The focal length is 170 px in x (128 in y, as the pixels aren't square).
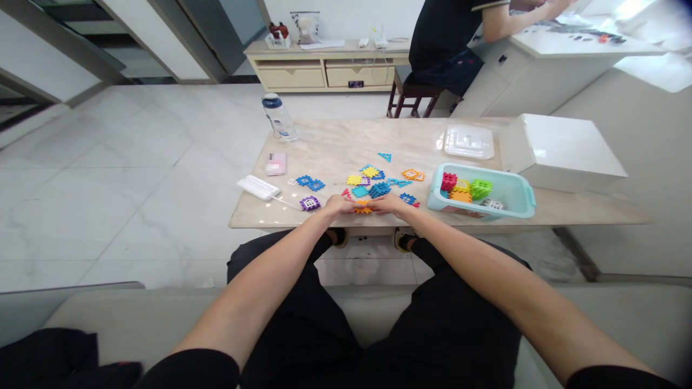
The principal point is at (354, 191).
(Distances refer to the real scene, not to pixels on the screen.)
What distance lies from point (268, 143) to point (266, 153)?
0.068 meters

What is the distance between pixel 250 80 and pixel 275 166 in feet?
6.826

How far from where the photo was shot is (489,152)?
0.690 meters

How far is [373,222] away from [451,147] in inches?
21.15

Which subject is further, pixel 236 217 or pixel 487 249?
pixel 236 217

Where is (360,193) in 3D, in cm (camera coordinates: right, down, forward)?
(2.1, 0.7, 59.4)

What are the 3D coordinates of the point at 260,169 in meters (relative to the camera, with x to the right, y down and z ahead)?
(-0.356, -0.111, 0.648)

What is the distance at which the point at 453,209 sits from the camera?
0.519 m

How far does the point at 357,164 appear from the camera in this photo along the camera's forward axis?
0.664 meters

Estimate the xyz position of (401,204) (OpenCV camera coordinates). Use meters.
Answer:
(0.111, 0.042, 0.406)

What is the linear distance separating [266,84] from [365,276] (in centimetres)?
212.6

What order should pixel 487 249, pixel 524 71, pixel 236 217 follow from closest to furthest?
pixel 487 249 → pixel 236 217 → pixel 524 71

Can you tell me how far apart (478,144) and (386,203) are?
0.602m

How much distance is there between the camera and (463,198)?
0.517 meters

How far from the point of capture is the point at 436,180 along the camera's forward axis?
18.96 inches

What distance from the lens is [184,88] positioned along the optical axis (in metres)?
1.851

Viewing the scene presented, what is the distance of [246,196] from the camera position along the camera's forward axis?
58.9cm

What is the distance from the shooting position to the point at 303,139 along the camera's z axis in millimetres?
758

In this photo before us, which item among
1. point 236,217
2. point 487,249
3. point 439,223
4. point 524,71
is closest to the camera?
point 487,249

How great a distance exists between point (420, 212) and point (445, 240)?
87mm

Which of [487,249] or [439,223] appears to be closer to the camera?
[487,249]

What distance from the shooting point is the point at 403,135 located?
780 millimetres
